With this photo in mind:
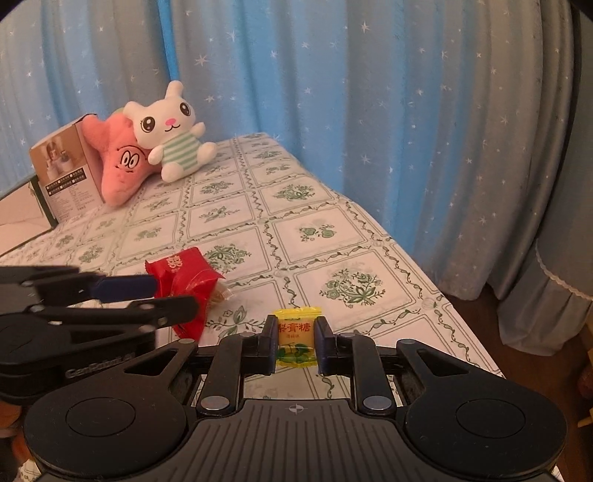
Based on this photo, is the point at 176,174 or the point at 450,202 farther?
the point at 450,202

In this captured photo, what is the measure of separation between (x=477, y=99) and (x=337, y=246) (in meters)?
0.77

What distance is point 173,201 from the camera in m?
0.40

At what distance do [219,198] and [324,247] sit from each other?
184 millimetres

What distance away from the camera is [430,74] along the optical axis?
581 mm

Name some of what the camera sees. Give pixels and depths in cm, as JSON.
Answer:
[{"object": "floral tablecloth", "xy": [315, 229], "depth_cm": 30.1}, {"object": "yellow candy packet", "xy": [297, 339], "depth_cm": 13.0}, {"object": "pink star plush", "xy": [122, 162], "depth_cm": 42.7}, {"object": "red packets", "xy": [185, 277], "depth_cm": 20.8}, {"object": "cardboard box", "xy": [67, 170], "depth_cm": 38.6}, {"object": "white bunny plush", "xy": [172, 133], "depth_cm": 41.5}]

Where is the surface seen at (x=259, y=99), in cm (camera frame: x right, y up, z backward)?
(-9.2, 39.9, -62.1)

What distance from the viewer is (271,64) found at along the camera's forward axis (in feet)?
1.88

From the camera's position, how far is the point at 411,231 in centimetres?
95.7

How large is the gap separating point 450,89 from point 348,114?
33.1 cm

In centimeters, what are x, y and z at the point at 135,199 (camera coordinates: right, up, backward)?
(-28.8, 10.2, -43.2)

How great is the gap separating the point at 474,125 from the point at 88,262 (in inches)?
40.09

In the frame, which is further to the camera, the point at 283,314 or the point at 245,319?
the point at 245,319

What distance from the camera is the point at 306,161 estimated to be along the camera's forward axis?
751mm

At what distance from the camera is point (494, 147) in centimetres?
66.3

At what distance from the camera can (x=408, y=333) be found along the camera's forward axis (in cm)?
19.0

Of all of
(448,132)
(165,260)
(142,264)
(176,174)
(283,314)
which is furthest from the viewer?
(448,132)

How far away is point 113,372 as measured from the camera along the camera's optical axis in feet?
0.20
